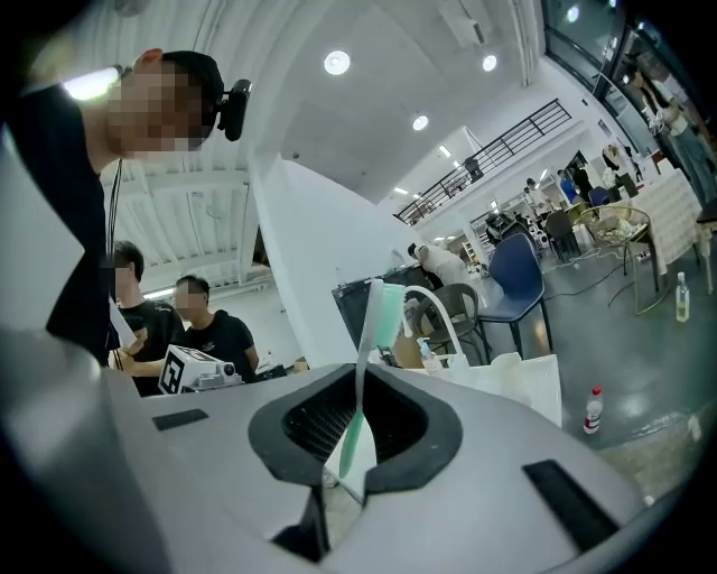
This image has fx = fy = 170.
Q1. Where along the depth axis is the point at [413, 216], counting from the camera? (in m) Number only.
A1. 6.19

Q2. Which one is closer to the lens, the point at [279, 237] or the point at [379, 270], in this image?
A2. point at [279, 237]

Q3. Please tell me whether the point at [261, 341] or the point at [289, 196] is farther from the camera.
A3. point at [261, 341]

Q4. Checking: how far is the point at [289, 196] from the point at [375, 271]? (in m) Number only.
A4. 1.62

